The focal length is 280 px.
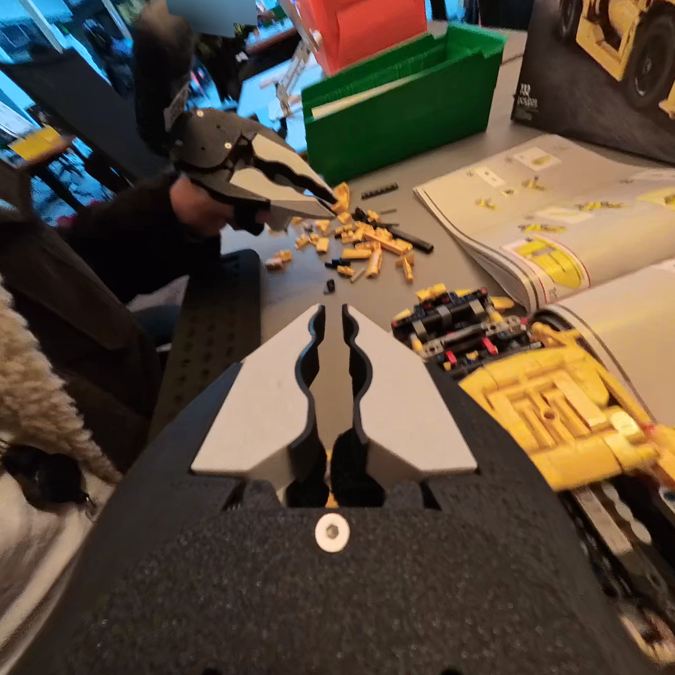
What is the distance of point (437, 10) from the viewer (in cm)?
109.8

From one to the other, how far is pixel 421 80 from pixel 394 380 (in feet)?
1.54

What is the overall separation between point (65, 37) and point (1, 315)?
689.8 cm

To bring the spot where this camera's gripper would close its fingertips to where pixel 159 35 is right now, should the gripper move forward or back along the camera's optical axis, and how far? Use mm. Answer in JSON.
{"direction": "forward", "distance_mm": 28}

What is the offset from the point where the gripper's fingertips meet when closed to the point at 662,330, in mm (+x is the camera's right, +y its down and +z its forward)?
(205, 11, 25)

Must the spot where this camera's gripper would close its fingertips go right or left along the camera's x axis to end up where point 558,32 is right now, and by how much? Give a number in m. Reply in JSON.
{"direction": "right", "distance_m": 0.259}

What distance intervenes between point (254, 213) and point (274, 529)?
0.30 m

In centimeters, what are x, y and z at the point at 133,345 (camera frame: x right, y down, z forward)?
(-18.6, 0.7, 25.8)

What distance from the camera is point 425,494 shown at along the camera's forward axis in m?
0.06

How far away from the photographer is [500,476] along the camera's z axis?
0.203ft

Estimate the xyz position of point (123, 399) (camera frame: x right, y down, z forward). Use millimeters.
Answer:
(-183, 53, 242)

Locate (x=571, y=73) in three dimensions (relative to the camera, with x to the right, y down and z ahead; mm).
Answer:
(277, -312, 335)

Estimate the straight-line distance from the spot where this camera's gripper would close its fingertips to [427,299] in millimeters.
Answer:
124

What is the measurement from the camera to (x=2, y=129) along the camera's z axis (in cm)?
241.1

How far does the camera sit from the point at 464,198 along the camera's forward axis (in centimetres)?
35.6

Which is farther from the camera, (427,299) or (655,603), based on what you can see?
(427,299)

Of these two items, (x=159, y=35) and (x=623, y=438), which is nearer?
(x=623, y=438)

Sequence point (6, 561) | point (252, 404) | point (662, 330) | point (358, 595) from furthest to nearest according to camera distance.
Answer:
point (662, 330), point (6, 561), point (252, 404), point (358, 595)

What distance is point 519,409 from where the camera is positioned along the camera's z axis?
0.14 metres

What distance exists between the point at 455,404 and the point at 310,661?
0.06 m

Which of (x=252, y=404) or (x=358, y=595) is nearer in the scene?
(x=358, y=595)

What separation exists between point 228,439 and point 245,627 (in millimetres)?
37

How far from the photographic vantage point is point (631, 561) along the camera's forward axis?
0.11 m

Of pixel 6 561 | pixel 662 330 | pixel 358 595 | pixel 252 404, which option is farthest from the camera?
pixel 662 330

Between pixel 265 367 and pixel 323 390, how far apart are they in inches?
6.66

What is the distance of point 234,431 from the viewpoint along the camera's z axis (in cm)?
7.2

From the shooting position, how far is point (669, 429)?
0.14 m
